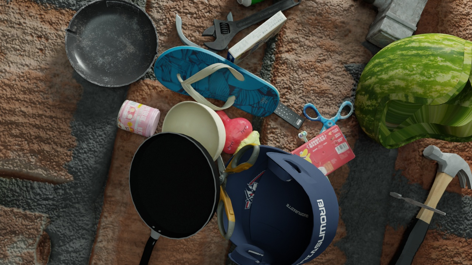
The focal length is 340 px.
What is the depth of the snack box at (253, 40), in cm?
77.5
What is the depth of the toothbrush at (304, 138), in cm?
80.8
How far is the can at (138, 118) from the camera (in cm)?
75.0
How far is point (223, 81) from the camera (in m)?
0.725
